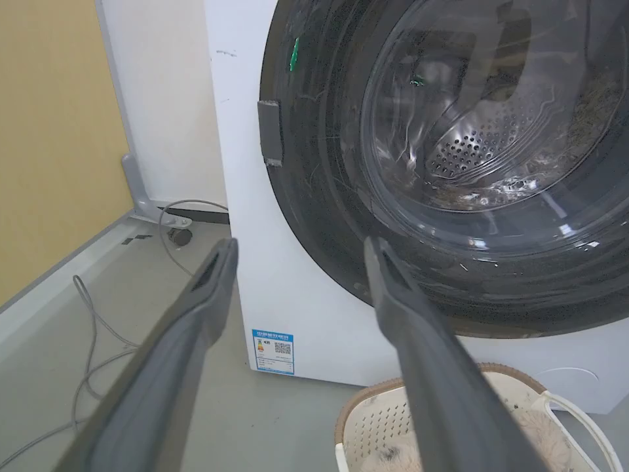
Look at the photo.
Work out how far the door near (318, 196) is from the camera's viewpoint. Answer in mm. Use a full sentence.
In camera coordinates, the door near (318, 196) has a depth of 343 mm.

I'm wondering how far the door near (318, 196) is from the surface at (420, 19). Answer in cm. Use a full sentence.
The 3D distance between the surface at (420, 19) and the door near (318, 196) comes to 18.9 cm.

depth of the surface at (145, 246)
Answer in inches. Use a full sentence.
The surface at (145, 246) has a depth from the camera of 38.3 in.

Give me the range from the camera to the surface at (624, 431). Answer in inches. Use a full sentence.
The range from the camera to the surface at (624, 431) is 20.7 in.

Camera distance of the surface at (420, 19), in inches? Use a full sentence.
From the lens, the surface at (420, 19) is about 10.9 in away.

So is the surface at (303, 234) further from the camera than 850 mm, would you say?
Nope

